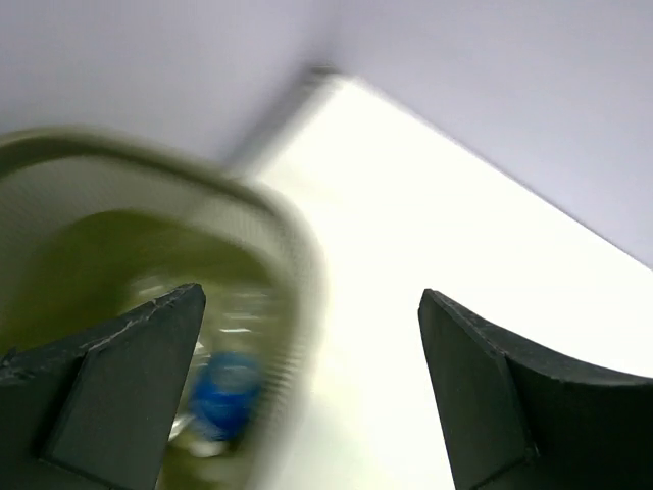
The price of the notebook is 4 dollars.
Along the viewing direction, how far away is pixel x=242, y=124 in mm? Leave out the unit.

539

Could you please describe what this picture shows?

A blurry close view shows two black gripper fingers over a rounded mesh container with a blue item and some pale items inside, beside a bright white surface and greyish walls.

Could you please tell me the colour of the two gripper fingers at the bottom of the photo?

Black

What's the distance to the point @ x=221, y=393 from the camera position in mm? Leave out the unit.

450

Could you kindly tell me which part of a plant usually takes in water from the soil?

The roots

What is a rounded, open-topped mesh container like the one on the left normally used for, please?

Holding items or rubbish

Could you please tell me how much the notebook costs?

The notebook costs 4 dollars.

